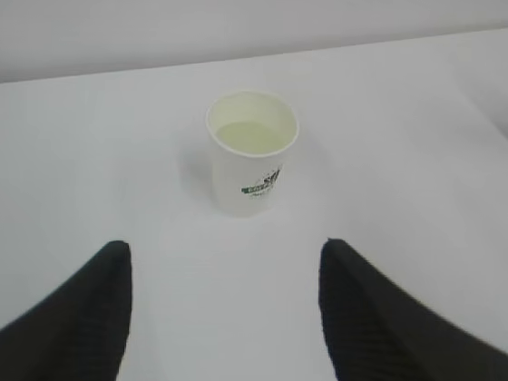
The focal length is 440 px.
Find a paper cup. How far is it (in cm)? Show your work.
Pixel: (252, 127)
Endpoints: (248, 91), (261, 210)
Size in pixels = sqrt((261 - 248)^2 + (210 - 91)^2) = 120 px
True size ≈ 12.2 cm
Depth = focal length * true size / size in pixels = 440 * 12.2 / 120 = 44.7 cm
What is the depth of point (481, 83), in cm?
63.1
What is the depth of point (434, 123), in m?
0.571
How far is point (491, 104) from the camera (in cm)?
60.2
